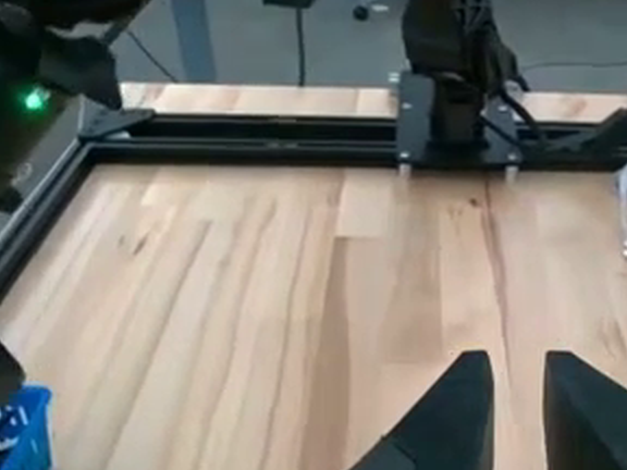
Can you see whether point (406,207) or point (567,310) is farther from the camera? point (406,207)
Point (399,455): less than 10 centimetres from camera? yes
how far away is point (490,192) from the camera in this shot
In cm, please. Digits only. 67.5
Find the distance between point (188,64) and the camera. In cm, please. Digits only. 236.2
